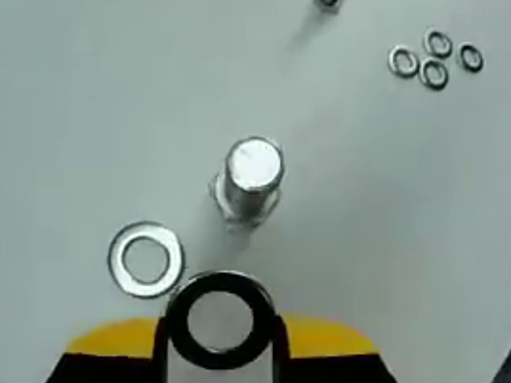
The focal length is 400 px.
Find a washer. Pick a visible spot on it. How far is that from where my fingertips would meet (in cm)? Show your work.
Where the fingertips would meet: at (205, 295), depth ≈ 12.4 cm
Washer: at (157, 233), depth ≈ 18.5 cm
Ahead = object depth − fingertip depth = 18.5 − 12.4 = 6.1 cm
Right of the fingertips ≈ -2.4 cm
Down from the fingertips ≈ -0.6 cm
Distance = √(ahead² + right² + down²) = √(6.1² + (-2.4)² + (-0.6)²) = 6.6 cm
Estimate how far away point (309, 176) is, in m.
0.190
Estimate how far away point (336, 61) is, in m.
0.205
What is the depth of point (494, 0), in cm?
21.6
